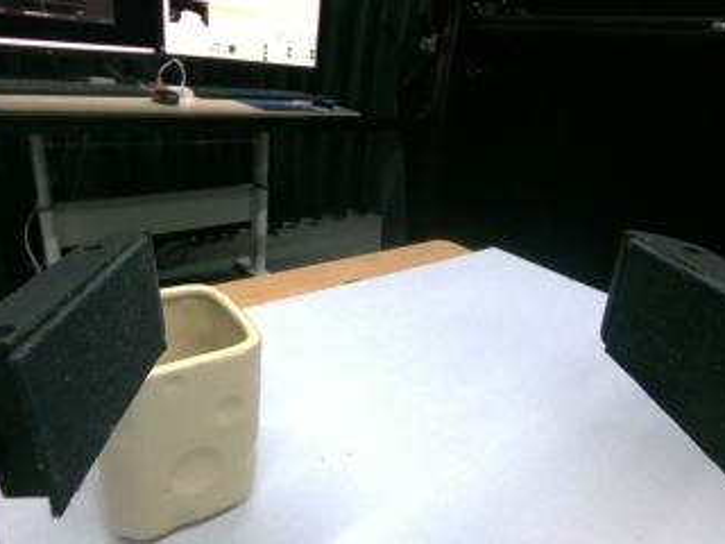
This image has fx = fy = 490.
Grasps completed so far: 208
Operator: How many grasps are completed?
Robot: 208 grasps
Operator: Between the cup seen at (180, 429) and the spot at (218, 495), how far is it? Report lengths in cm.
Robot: 5.7
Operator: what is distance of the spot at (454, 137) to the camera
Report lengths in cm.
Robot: 156.7
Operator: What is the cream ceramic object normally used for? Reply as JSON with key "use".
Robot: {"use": "holding drinks"}
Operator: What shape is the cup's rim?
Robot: A square with rounded corners
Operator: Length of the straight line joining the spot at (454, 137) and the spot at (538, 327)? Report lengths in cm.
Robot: 115.4
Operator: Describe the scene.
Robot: A cream cup with round dimples stands on a white surface, between two dark gripper fingers. Behind it is a desk with lit screens and a keyboard, with dark curtains in the background.
